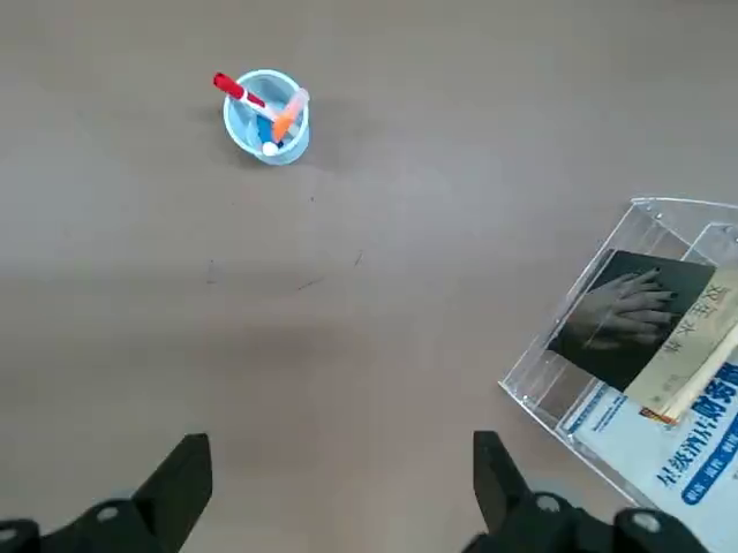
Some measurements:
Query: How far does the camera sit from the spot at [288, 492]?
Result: It's roughly 62.8 cm from the lens.
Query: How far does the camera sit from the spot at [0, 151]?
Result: It's roughly 56.0 cm from the lens.
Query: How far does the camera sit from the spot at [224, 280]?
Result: It's roughly 59.1 cm from the lens.
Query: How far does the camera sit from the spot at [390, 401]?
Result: It's roughly 62.1 cm from the lens.
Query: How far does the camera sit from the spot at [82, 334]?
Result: It's roughly 59.0 cm from the lens.
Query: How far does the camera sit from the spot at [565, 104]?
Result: It's roughly 58.7 cm from the lens.
